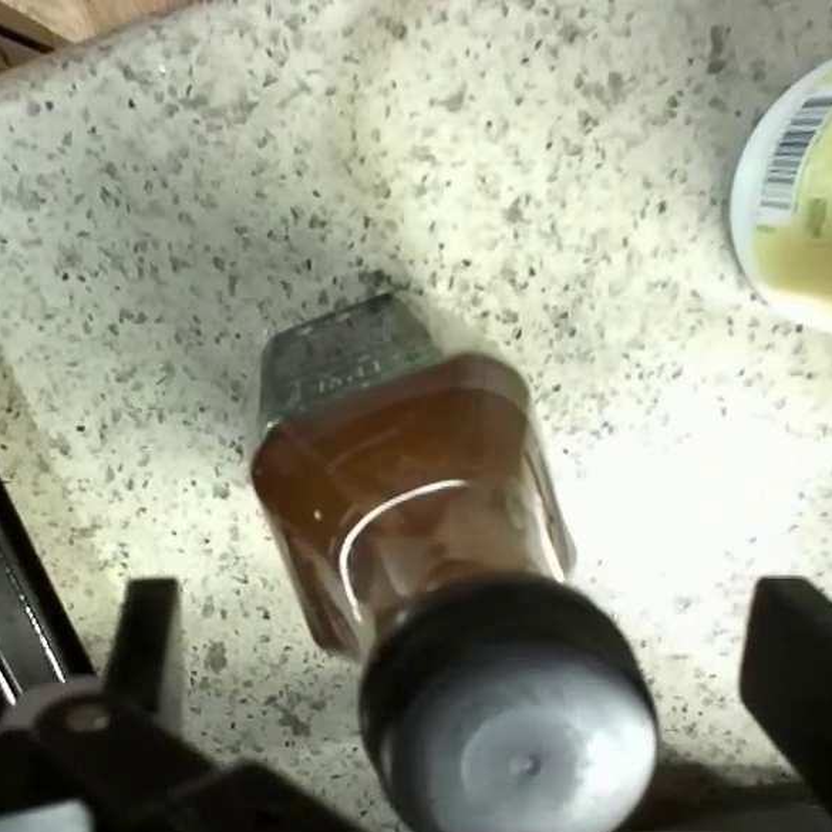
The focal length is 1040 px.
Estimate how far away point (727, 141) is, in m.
0.321
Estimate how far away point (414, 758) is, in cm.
14.7
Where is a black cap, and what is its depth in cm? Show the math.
Position in the image: (511, 723)
Edges: (360, 708), (653, 708)
Apparent size = 653 − 360 = 293 px
Actual size ≈ 4.1 cm
Distance = focal length × actual size ÷ apparent size = 1040 × 4.1 ÷ 293 = 14.6 cm
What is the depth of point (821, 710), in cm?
14.0
